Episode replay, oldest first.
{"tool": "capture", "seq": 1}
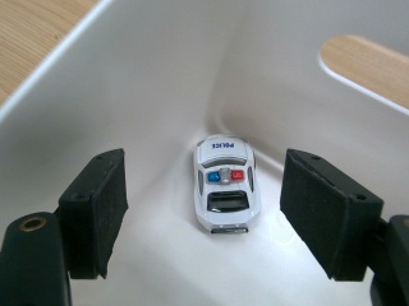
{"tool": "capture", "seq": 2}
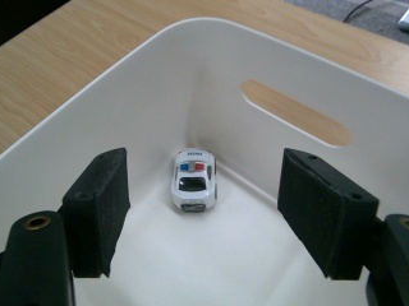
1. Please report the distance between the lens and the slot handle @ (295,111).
13.0 inches
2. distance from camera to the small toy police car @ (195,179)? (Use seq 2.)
9.7 inches
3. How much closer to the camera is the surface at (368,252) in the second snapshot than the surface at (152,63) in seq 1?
1.0 inches
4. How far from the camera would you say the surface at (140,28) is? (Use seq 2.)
16.3 inches
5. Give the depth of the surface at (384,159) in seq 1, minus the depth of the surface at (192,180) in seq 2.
-4.0 inches
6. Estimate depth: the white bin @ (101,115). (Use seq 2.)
6.8 inches
